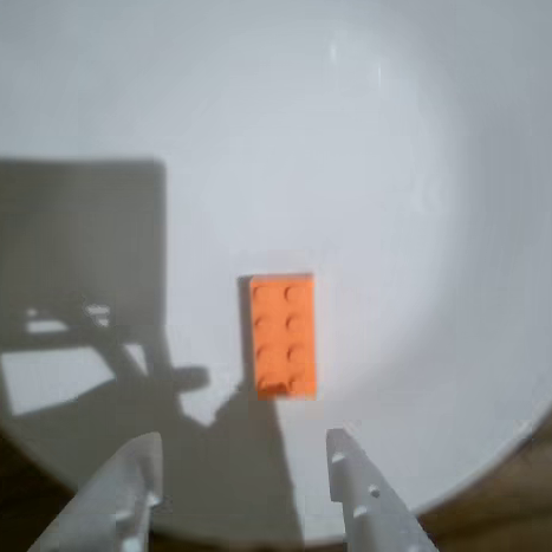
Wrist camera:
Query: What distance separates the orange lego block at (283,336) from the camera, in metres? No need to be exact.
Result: 0.12m.
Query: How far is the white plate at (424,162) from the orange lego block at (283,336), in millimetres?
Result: 66mm.
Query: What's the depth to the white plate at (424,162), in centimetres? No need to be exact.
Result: 12cm.
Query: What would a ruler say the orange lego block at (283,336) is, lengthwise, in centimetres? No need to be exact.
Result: 4cm.
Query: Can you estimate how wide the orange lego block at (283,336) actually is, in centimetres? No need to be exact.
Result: 2cm.
